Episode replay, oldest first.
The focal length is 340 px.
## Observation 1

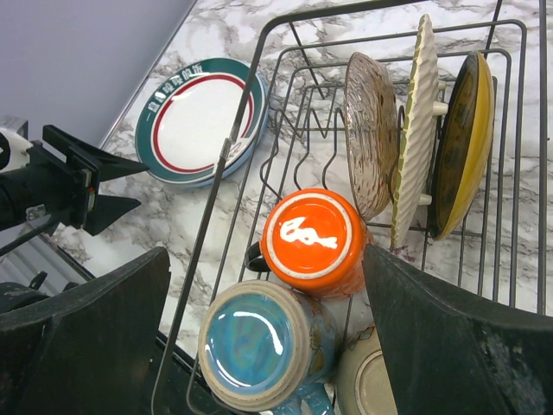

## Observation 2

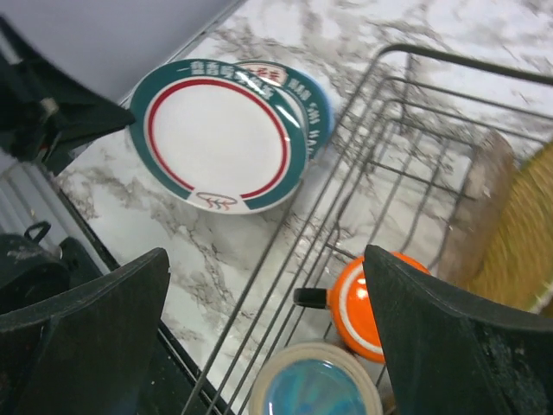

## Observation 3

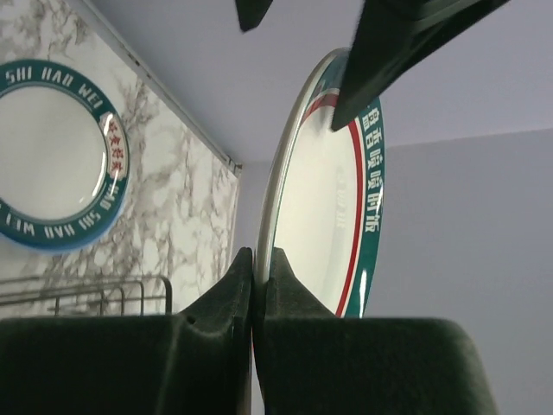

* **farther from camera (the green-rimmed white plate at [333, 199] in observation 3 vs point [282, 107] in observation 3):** point [282, 107] in observation 3
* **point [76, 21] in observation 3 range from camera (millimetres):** 440
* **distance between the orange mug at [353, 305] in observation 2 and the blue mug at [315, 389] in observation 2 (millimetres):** 66
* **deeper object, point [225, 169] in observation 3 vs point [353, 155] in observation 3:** point [225, 169] in observation 3
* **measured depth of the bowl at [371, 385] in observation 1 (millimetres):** 236
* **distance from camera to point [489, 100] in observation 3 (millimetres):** 622
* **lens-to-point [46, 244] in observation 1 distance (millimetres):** 565
